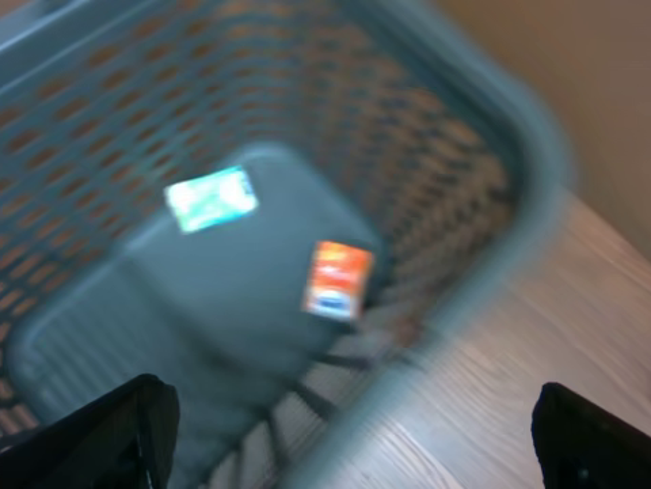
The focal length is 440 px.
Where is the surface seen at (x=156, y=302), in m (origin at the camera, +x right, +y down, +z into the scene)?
(-0.171, 0.058, 0.457)

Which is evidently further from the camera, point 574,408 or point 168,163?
point 168,163

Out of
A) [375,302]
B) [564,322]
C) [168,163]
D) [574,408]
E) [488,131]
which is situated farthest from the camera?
[564,322]

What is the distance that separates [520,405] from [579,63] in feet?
1.289

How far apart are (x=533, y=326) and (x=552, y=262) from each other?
8.9cm

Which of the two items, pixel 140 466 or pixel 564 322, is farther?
pixel 564 322

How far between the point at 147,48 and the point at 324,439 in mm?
286

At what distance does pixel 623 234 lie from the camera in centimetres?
56.1

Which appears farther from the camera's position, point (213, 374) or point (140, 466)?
point (213, 374)

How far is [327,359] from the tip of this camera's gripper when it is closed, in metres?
0.356

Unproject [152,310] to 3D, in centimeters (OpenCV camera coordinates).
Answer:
(-17.4, 6.6, 45.4)

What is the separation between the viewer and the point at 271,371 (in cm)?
44.5

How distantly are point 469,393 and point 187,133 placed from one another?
1.316 ft

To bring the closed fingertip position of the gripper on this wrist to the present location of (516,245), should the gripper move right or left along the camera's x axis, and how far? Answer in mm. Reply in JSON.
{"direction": "right", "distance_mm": 99}

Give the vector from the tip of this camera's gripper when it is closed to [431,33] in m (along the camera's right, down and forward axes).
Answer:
(0.063, -0.167, 0.179)

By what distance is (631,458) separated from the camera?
0.061 meters

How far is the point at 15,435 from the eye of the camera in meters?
0.368

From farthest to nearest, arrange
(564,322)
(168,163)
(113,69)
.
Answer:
(564,322) > (168,163) > (113,69)

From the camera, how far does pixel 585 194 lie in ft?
1.885

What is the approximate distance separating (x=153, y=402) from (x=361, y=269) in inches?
14.89

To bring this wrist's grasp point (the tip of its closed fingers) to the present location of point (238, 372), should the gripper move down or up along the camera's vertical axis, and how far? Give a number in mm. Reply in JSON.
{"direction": "down", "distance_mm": 93}

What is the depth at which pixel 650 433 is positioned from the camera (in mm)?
485

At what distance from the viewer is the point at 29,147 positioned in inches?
12.16

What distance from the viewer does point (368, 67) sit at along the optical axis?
333mm

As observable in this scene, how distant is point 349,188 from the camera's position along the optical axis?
47.3 centimetres

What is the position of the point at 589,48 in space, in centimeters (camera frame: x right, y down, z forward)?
(28.6, -21.3, 45.8)

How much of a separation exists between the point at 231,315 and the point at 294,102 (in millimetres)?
224
